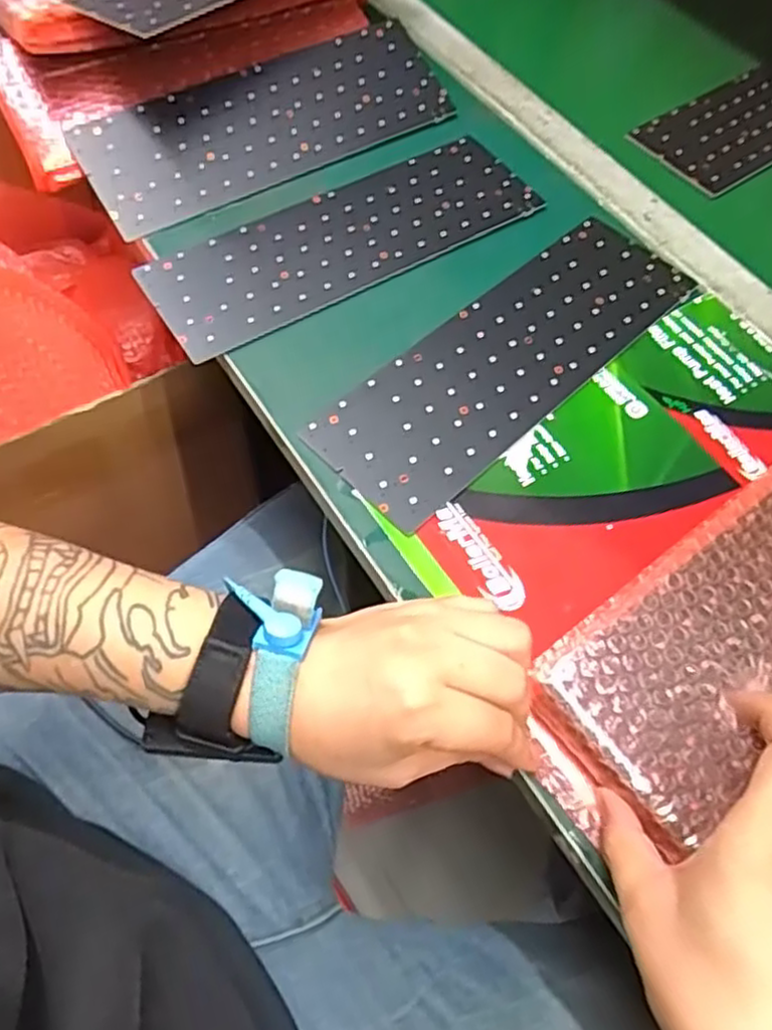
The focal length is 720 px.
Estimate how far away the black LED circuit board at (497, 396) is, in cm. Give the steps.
Endpoints: (351, 486), (632, 242)
Physical size ~ 23.5 cm
Apparent size = sqrt((632 - 351)**2 + (486 - 242)**2) = 372 px
Depth = focal length * physical size / apparent size = 720 * 23.5 / 372 = 45.5 cm
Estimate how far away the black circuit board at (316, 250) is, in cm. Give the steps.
Endpoints: (161, 318), (518, 176)
Physical size ~ 26.9 cm
Apparent size = sqrt((518 - 161)**2 + (318 - 176)**2) = 384 px
Depth = focal length * physical size / apparent size = 720 * 26.9 / 384 = 50.4 cm
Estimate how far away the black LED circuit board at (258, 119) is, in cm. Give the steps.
Endpoints: (90, 185), (424, 59)
Physical size ~ 26.7 cm
Apparent size = sqrt((424 - 90)**2 + (185 - 59)**2) = 357 px
Depth = focal length * physical size / apparent size = 720 * 26.7 / 357 = 53.8 cm
